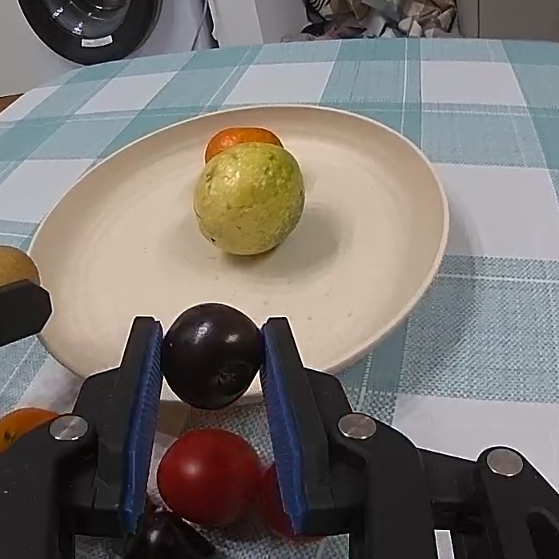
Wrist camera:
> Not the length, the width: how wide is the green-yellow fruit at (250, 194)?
approx. 47 millimeters
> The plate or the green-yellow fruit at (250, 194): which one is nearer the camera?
the green-yellow fruit
